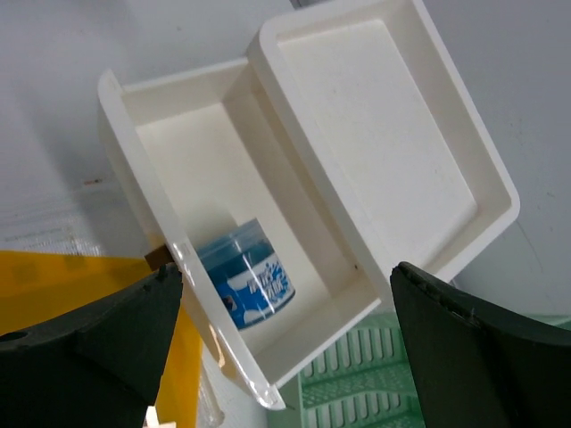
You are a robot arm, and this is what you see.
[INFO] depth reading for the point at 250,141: 343mm.
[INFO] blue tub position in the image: 248,272
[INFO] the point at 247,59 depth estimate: 283mm.
